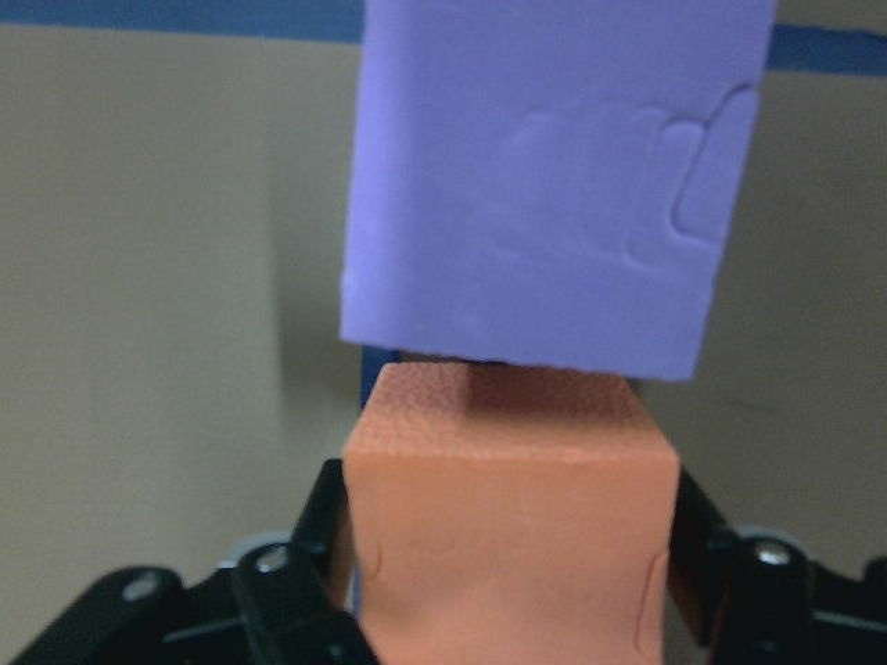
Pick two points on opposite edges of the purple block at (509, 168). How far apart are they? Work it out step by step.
Real size ~ 5.5 cm
Endpoints: (356, 154), (736, 191)
Size in pixels = sqrt((736 - 356)**2 + (191 - 154)**2) = 382 px
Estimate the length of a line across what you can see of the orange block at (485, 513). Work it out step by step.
Real size ~ 5.7 cm
Endpoints: (352, 513), (672, 513)
Size in pixels = 672 - 352 = 320 px
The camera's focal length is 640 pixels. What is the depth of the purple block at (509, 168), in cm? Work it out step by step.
Distance = focal length * real size / size in pixels = 640 * 5.5 / 382 = 9.2 cm
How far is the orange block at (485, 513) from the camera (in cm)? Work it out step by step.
Distance = focal length * real size / size in pixels = 640 * 5.7 / 320 = 11.4 cm
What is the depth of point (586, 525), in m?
0.114
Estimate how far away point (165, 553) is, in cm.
20.2
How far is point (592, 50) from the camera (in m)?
0.089
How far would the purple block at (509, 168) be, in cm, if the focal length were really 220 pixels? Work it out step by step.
Distance = focal length * real size / size in pixels = 220 * 5.5 / 382 = 3.2 cm
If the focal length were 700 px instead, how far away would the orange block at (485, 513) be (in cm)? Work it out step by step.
Distance = focal length * real size / size in pixels = 700 * 5.7 / 320 = 12.5 cm
